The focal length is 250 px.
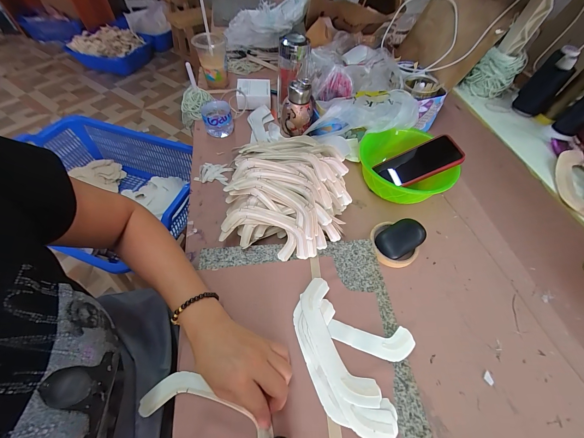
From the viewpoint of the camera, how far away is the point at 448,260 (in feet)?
1.487

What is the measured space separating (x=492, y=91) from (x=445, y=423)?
0.687m

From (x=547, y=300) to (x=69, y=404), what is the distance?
2.073ft

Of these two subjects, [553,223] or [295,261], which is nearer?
[295,261]

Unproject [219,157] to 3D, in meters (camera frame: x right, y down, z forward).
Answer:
(-0.173, -0.147, 0.589)

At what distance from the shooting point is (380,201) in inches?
20.63

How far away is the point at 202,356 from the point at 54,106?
2.634 m

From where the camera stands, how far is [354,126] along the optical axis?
540mm

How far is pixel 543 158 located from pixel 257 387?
25.11 inches

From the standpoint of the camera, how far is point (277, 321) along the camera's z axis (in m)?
0.354

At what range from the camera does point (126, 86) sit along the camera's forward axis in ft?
7.250

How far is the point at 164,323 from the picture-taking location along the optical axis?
15.95 inches

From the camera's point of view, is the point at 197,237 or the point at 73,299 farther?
the point at 197,237

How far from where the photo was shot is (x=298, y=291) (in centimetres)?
37.8

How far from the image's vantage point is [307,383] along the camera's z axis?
12.25 inches

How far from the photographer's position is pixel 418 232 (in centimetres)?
44.4

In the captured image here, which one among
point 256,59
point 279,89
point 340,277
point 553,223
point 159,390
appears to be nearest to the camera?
point 159,390

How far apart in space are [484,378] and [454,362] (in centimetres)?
3.9

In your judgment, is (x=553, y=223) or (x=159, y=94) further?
(x=159, y=94)

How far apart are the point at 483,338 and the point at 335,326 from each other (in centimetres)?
23.6

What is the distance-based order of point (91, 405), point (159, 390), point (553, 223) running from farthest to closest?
point (553, 223) → point (159, 390) → point (91, 405)

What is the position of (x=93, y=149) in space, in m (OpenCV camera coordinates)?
(-0.685, -0.240, 0.850)

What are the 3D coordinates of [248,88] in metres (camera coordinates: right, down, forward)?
(-0.121, -0.362, 0.685)
